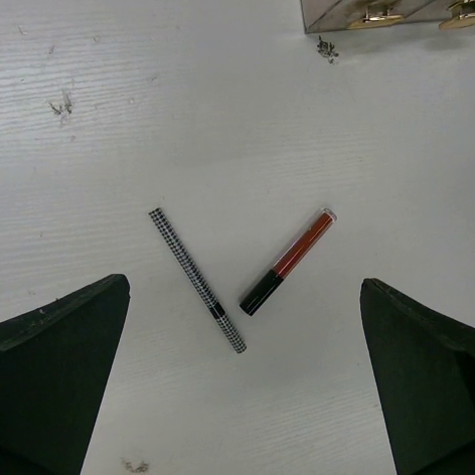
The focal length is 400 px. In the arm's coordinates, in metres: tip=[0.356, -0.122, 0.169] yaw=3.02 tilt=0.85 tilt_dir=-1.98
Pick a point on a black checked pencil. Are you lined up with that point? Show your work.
Black checked pencil: at (197, 279)
Going straight down, the gripper lands at: (187, 246)
Offset right in the image ≈ 0.007 m
Offset up in the image ≈ -0.024 m
Image right, in the arm's axes = (cos(yaw), sin(yaw)) = (cos(3.02), sin(3.02)) = (-0.993, 0.121)
Image up, in the arm's axes = (-sin(yaw), cos(yaw)) = (-0.121, -0.993)
Move = offset right × image right + offset up × image up = 0.007 × (-0.993, 0.121) + (-0.024) × (-0.121, -0.993) = (-0.004, 0.025) m
New position = tip + move = (0.356, -0.122) + (-0.004, 0.025) = (0.352, -0.097) m
Length of the move = √((-0.004)² + 0.025²) = 0.025 m
Lined up (within 0.02 m)? 0.025 ≥ 0.02, so no
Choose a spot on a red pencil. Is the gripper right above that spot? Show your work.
Red pencil: at (289, 261)
Going straight down, the gripper lands at: (187, 246)
Offset right in the image ≈ 0.077 m
Offset up in the image ≈ -0.013 m
Image right, in the arm's axes = (cos(yaw), sin(yaw)) = (cos(3.02), sin(3.02)) = (-0.993, 0.121)
Image up, in the arm's axes = (-sin(yaw), cos(yaw)) = (-0.121, -0.993)
Move = offset right × image right + offset up × image up = 0.077 × (-0.993, 0.121) + (-0.013) × (-0.121, -0.993) = (-0.075, 0.022) m
New position = tip + move = (0.356, -0.122) + (-0.075, 0.022) = (0.281, -0.100) m
Length of the move = √((-0.075)² + 0.022²) = 0.078 m
Lined up (within 0.02 m)? 0.078 ≥ 0.02, so no
